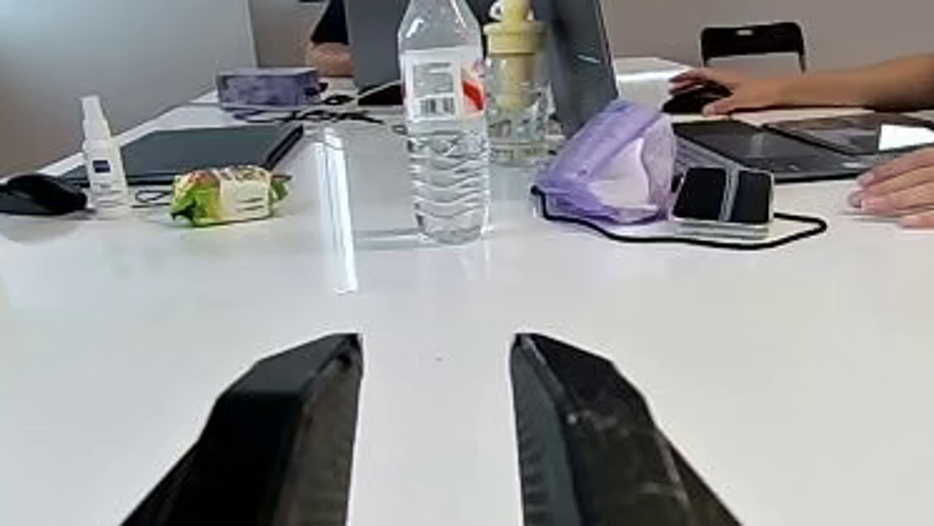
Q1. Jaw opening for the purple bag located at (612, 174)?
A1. 0.100 meters.

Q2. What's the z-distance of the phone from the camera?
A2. 0.618 meters.

